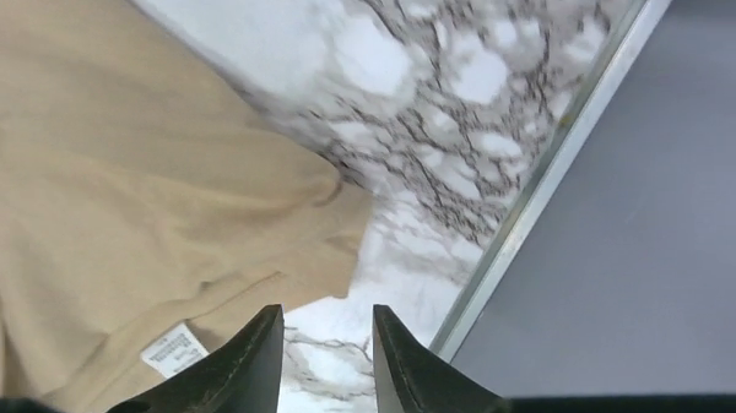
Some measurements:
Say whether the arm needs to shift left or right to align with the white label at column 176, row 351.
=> Left for the white label at column 176, row 351.
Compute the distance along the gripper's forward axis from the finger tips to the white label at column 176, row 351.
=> 4.0 centimeters or so.
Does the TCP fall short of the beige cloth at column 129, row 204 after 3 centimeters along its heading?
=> Yep.
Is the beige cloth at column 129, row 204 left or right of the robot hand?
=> Left, no doubt.
